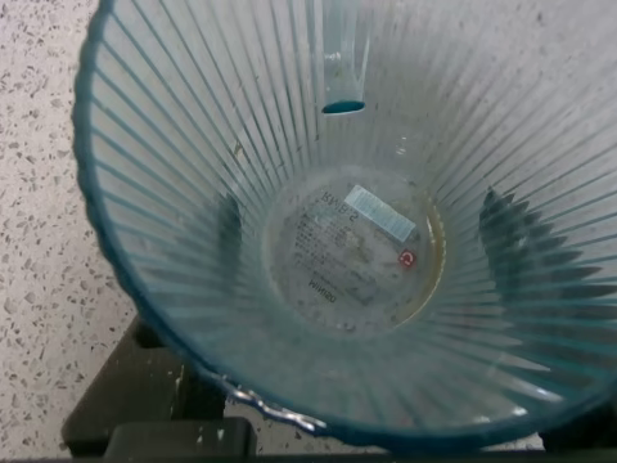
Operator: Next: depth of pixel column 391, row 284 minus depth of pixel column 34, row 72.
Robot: Approx. -7.5 cm
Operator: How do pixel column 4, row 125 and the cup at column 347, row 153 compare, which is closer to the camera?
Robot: The cup at column 347, row 153
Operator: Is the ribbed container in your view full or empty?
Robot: It looks empty, with its bottom visible through the open top.
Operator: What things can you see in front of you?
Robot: A clear bluish ribbed container, a label, black gripper parts, a speckled surface
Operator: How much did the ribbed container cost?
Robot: Can't tell from the photo
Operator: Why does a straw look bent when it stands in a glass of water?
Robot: Light changes direction as it passes between water and air, which is called refraction.
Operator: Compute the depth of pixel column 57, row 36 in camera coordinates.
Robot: Approx. 21.7 cm
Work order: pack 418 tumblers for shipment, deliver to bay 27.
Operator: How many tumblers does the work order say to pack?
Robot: The work order says to pack 418 tumblers.
